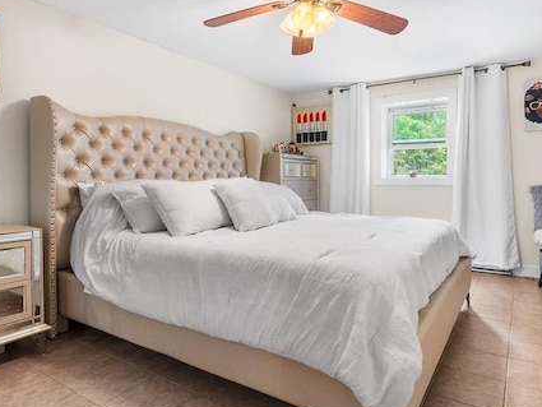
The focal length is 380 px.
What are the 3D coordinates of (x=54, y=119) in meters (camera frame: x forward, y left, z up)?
(2.37, 1.37, 0.53)

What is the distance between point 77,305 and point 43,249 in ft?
1.39

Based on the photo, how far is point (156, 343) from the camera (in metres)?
1.98

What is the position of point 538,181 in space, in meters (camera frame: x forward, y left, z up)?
(3.86, -2.72, 0.22)

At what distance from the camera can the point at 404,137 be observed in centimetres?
464

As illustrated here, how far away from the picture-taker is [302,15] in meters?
2.14

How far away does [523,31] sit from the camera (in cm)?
303

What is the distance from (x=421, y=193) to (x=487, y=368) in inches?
105

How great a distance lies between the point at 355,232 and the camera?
2256 mm

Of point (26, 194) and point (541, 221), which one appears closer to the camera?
point (26, 194)

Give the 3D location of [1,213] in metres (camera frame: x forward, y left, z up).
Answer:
(2.40, 1.72, -0.06)

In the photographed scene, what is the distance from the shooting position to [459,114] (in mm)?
4071

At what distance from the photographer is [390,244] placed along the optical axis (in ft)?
6.17

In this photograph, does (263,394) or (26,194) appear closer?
(263,394)

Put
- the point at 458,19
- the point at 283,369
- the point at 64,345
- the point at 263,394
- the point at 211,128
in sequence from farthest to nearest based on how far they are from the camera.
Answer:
the point at 211,128 → the point at 458,19 → the point at 64,345 → the point at 263,394 → the point at 283,369

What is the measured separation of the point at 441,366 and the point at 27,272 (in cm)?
236

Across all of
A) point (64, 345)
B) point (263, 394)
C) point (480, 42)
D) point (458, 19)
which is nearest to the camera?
point (263, 394)

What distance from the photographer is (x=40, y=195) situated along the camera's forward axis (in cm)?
243

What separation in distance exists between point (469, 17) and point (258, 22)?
1555 millimetres

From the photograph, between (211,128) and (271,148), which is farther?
(271,148)

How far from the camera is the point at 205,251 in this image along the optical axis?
1788mm

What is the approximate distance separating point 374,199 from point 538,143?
5.85ft

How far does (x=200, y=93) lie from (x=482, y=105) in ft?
9.69
